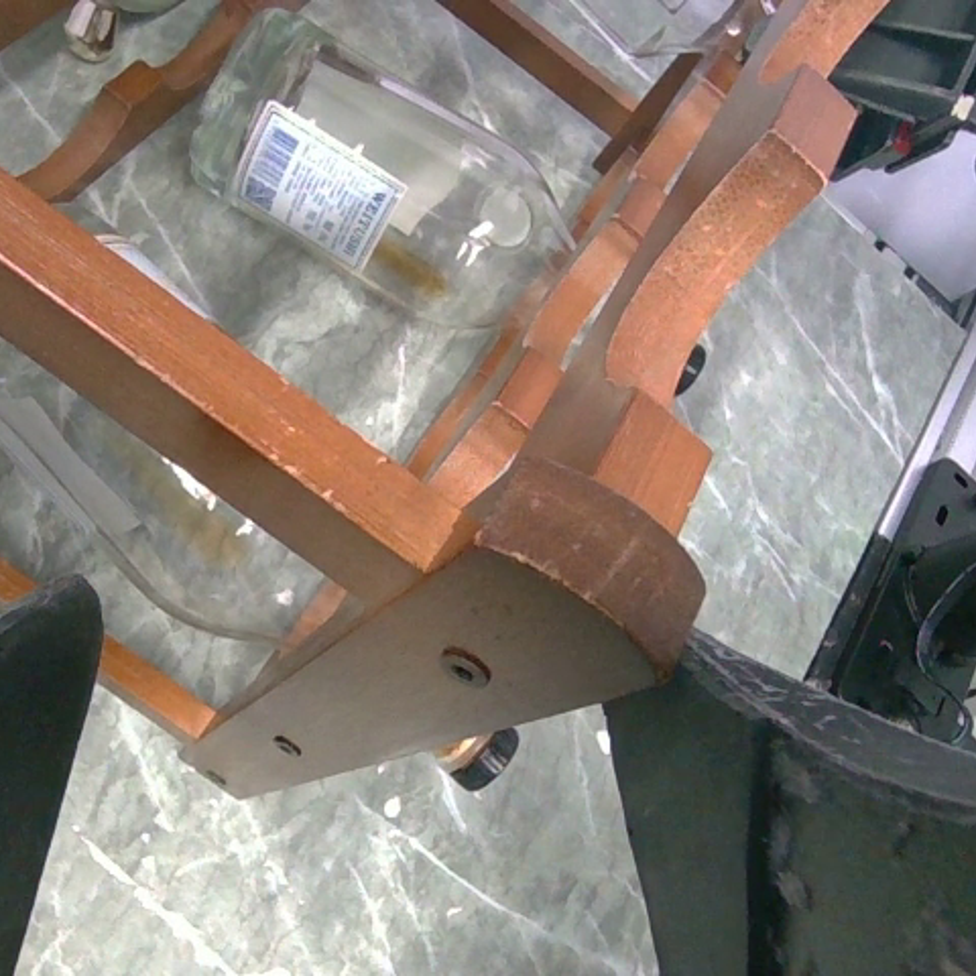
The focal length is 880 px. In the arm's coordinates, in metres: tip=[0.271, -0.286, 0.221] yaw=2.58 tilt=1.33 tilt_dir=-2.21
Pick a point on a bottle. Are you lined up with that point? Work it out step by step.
Bottle: pixel (415, 202)
Spot straight below the gripper: (344, 596)
Offset right in the image ≈ 0.068 m
Offset up in the image ≈ 0.230 m
Image right, in the arm's axes = (cos(yaw), sin(yaw)) = (cos(2.58), sin(2.58)) = (-0.846, 0.533)
Image up, in the arm's axes = (-sin(yaw), cos(yaw)) = (-0.533, -0.846)
Move = offset right × image right + offset up × image up = 0.068 × (-0.846, 0.533) + 0.230 × (-0.533, -0.846) = (-0.180, -0.158) m
Goal = tip + move = (0.271, -0.286) + (-0.180, -0.158) = (0.091, -0.444) m
Distance to move = √((-0.180)² + (-0.158)²) = 0.240 m
Lined up (within 0.02 m)? 0.240 ≥ 0.02, so no
